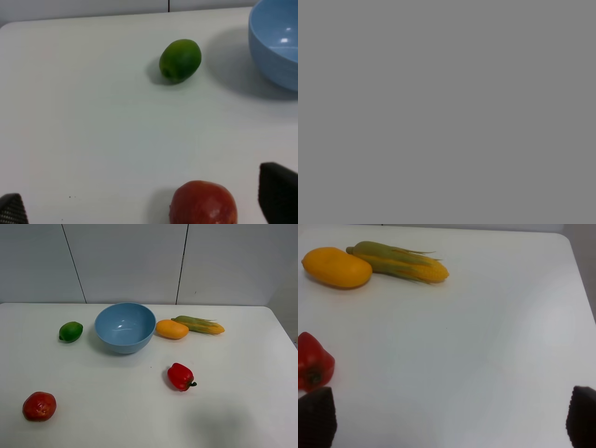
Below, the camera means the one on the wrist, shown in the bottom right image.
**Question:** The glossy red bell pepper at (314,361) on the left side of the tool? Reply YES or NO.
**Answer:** YES

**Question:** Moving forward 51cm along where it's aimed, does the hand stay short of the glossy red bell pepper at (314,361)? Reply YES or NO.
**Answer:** NO

